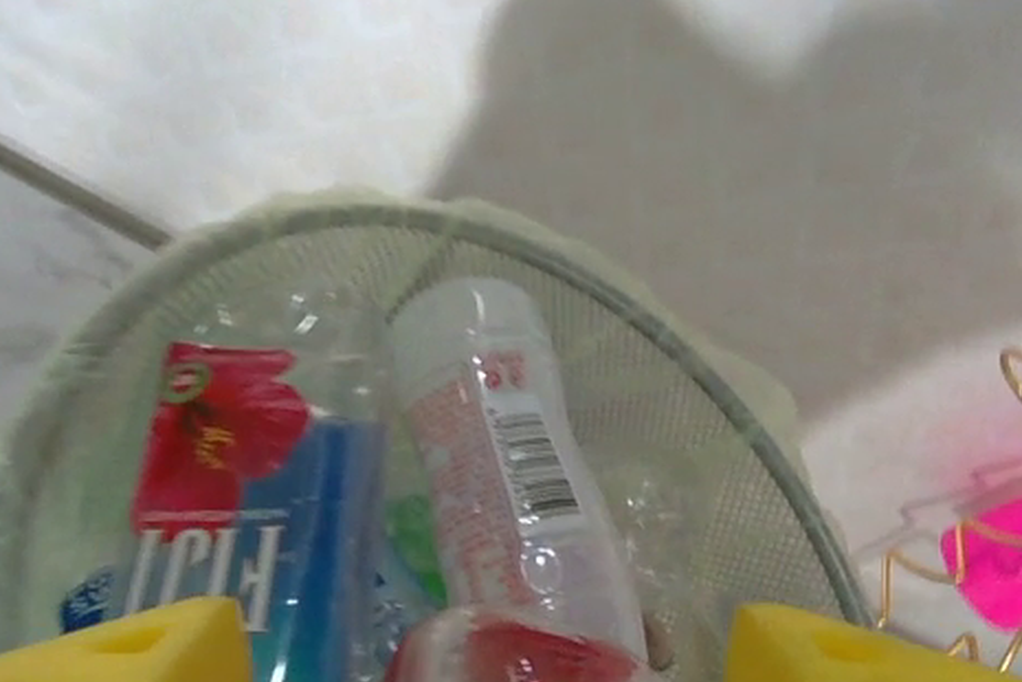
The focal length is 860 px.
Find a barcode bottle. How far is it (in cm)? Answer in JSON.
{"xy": [528, 540], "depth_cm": 24.3}
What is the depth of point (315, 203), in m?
0.25
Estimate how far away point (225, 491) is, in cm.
19.7
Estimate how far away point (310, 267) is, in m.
0.27
